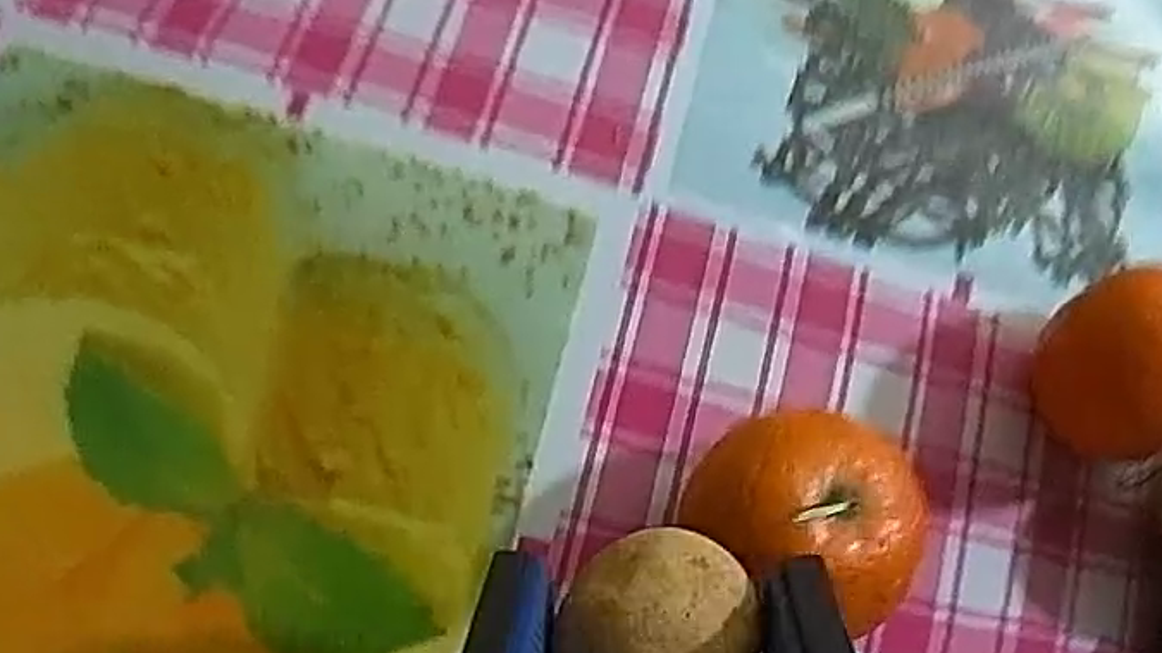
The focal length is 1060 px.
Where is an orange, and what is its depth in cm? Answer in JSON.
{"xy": [784, 486], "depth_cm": 14.3}
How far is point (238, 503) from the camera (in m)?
0.153
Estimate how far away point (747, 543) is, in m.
0.142
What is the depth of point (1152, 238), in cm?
20.5
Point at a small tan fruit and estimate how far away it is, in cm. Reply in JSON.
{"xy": [660, 617], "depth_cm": 11.2}
